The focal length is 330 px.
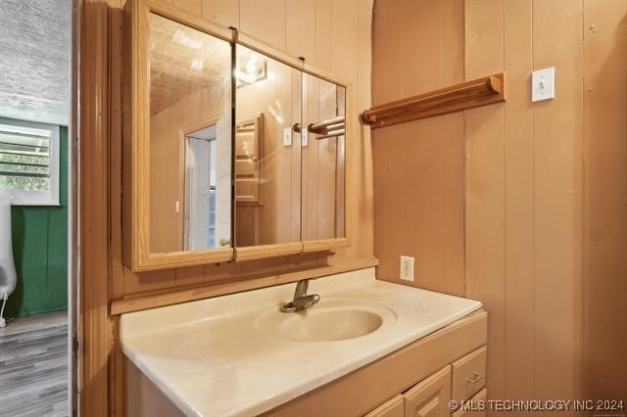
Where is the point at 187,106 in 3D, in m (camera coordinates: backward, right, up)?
(-0.99, -0.37, 0.30)

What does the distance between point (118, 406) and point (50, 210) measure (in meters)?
3.65

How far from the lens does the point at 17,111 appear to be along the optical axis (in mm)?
3291

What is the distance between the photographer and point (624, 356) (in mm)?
969

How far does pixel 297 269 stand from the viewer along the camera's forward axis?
4.31ft

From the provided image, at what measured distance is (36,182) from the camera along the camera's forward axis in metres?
3.61

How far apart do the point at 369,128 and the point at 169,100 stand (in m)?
0.96

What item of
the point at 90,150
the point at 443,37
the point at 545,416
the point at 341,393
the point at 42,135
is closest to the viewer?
the point at 341,393

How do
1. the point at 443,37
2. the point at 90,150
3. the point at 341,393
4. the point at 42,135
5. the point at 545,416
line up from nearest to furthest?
the point at 341,393, the point at 90,150, the point at 545,416, the point at 443,37, the point at 42,135

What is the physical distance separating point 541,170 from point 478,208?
24cm

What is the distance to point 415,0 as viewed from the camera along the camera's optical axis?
4.74 feet

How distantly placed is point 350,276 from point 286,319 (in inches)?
18.0

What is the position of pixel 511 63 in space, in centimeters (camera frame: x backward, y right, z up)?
(-118, 70, 52)

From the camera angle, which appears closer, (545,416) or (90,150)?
(90,150)

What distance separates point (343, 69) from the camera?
1.50 meters

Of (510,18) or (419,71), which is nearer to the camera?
(510,18)

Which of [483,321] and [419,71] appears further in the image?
[419,71]

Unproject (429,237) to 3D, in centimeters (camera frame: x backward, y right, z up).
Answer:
(-140, 49, -12)

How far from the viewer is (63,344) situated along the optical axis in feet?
9.22

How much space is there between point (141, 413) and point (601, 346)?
1299 mm

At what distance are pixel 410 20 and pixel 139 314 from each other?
5.05ft

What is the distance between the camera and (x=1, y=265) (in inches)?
126

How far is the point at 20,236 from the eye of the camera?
3467 millimetres
